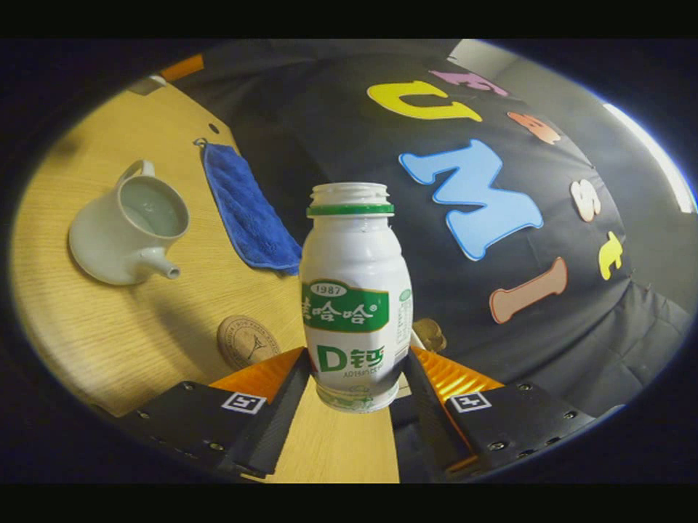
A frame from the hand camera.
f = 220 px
Compared with pixel column 403, row 417, is pixel column 355, row 189 farther from the camera?
=> Nope.
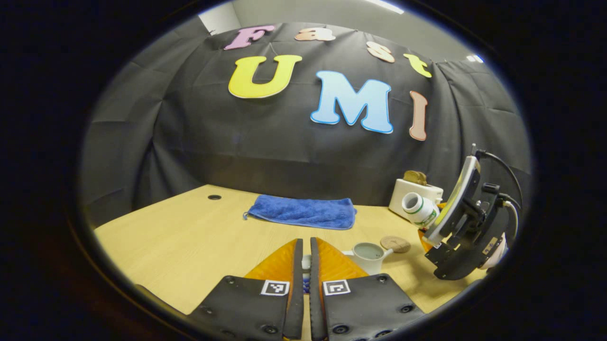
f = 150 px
Compared with pixel column 204, row 201, is pixel column 399, row 189 farther from the camera?
=> Yep.
